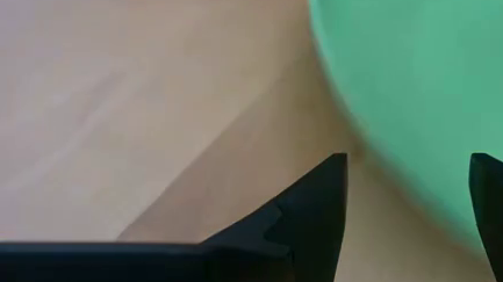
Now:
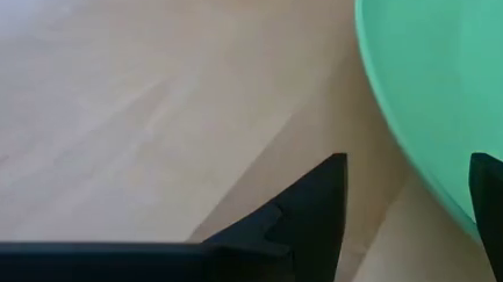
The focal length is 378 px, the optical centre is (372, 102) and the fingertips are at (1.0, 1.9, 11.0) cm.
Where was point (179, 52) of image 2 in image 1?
[129, 45]
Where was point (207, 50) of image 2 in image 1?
[158, 44]
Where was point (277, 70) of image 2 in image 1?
[229, 67]
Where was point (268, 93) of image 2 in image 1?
[219, 90]
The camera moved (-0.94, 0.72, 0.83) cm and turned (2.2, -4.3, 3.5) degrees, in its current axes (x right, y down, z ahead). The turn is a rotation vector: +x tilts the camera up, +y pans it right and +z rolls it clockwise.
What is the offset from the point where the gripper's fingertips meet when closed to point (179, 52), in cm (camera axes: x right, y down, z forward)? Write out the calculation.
Match in image 1: (129, 45)
Lens distortion: small
With the camera's turn undone = (129, 45) rotated by (-2.2, 4.3, -3.5) degrees = (166, 75)
Shift in y = 75 - 52 = 23 px
Pixels from centre = 75 - 102 = -27 px
Depth = (focal length * move down - pixels from centre * move ahead) / shift = (378 * 0.72 - (-27) * 0.83) / 23 = (272.16 - (-22.41)) / 23 = 294.57 / 23 = 12.8 cm
Right of the camera = (x - centre x) * depth / focal length = (179 - 372) * 12.8 / 378 = -6.5 cm
Down from the camera = (y - centre y) * depth / focal length = (52 - 102) * 12.8 / 378 = -1.7 cm
Offset = (right, down, depth) - fingertips = (-6.5, -1.7, 12.8) - (1.0, 1.9, 11.0) = (-7.5, -3.6, 1.8) cm
Would closing now pinch that exact spot? no
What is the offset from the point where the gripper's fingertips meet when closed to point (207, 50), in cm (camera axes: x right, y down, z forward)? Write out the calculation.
Match in image 1: (158, 44)
Lens distortion: small
With the camera's turn undone = (158, 44) rotated by (-2.2, 4.3, -3.5) degrees = (192, 72)
Shift in y = 72 - 50 = 22 px
Pixels from centre = 72 - 102 = -30 px
Depth = (focal length * move down - pixels from centre * move ahead) / shift = (378 * 0.72 - (-30) * 0.83) / 22 = (272.16 - (-24.9)) / 22 = 297.06 / 22 = 13.5 cm
Right of the camera = (x - centre x) * depth / focal length = (207 - 372) * 13.5 / 378 = -5.9 cm
Down from the camera = (y - centre y) * depth / focal length = (50 - 102) * 13.5 / 378 = -1.9 cm
Offset = (right, down, depth) - fingertips = (-5.9, -1.9, 13.5) - (1.0, 1.9, 11.0) = (-6.9, -3.8, 2.5) cm
Would closing now pinch that exact spot? no
